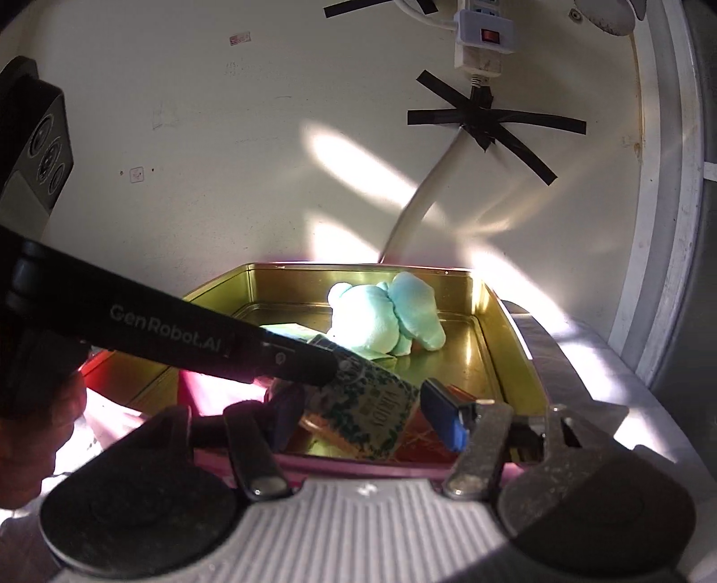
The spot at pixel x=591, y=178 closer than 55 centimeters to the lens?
Yes.
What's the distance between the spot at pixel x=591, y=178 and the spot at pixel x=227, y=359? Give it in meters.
Around 0.456 meters.
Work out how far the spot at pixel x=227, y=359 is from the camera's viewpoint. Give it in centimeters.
Around 11.5 centimeters.
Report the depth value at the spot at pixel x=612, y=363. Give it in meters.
Around 0.299 meters.
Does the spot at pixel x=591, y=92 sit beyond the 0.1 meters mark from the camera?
Yes.
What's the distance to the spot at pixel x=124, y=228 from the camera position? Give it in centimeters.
Around 44.1 centimeters.
